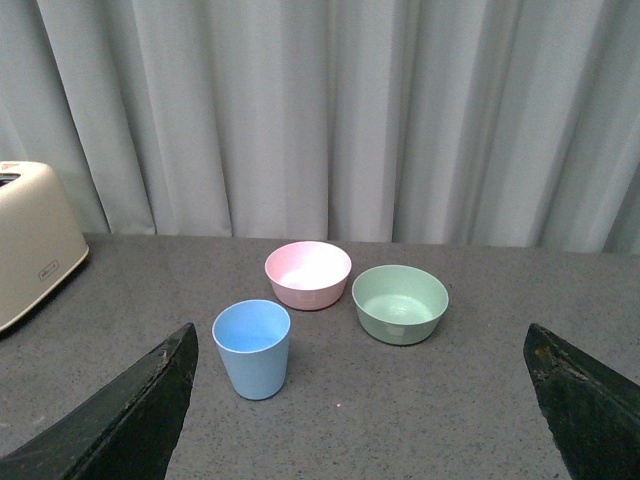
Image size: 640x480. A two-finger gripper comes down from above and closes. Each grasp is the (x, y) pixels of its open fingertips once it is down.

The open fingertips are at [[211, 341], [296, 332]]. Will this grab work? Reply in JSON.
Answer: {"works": true}

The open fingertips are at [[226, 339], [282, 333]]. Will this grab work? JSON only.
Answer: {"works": false, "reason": "too_narrow"}

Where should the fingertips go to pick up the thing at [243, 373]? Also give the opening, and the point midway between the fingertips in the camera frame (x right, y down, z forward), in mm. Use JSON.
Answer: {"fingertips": [[209, 352], [297, 338]], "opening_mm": 90, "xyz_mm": [-68, 103, 408]}

